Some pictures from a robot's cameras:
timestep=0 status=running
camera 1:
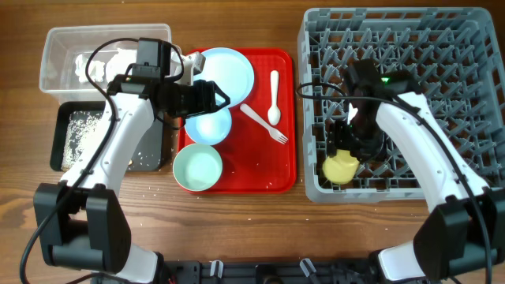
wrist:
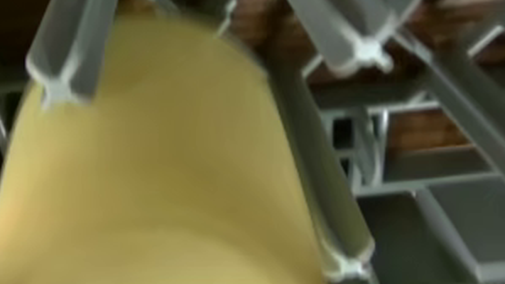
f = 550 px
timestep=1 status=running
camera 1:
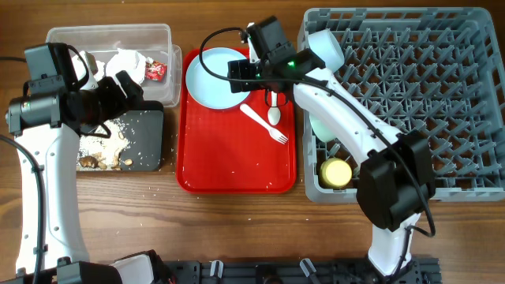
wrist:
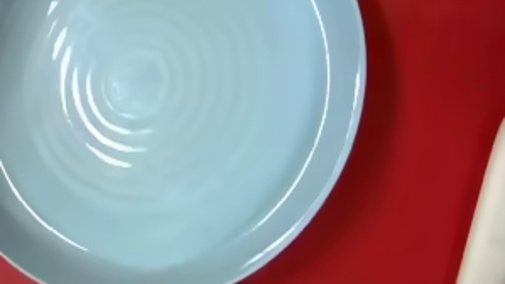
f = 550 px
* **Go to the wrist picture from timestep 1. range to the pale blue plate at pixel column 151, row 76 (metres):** 0.235
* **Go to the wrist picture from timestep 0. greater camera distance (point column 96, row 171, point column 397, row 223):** point column 397, row 223
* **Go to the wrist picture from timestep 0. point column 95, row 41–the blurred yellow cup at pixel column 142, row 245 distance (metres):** 0.046
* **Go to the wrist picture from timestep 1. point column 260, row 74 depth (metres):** 0.229
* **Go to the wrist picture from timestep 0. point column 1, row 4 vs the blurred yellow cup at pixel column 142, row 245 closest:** blurred yellow cup at pixel column 142, row 245
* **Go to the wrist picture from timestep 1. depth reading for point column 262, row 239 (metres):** 0.213
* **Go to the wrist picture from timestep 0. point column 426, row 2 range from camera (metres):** 0.194
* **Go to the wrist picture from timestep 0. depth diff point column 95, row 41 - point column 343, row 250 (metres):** -0.029
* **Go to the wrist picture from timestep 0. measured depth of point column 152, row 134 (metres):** 0.090
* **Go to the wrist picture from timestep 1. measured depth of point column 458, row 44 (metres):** 0.223
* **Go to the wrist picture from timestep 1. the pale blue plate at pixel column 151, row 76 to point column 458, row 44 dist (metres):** 0.122
